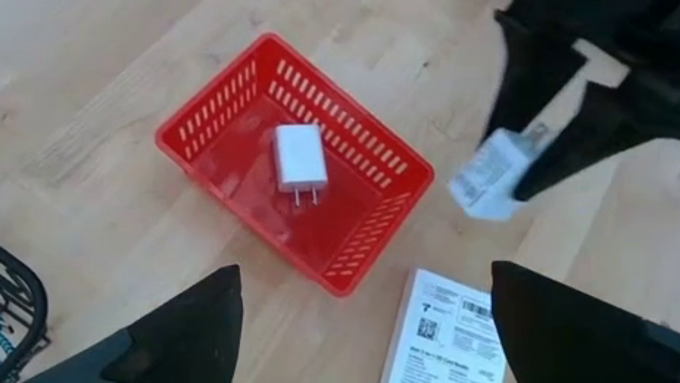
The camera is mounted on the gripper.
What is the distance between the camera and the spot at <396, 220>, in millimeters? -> approximately 309 mm
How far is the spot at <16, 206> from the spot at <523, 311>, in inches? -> approximately 13 in
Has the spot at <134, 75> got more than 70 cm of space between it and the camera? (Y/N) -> N
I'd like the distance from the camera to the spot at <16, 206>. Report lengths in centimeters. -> approximately 30 cm
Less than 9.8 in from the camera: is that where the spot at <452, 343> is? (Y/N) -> N
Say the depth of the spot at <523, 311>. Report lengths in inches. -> approximately 4 in
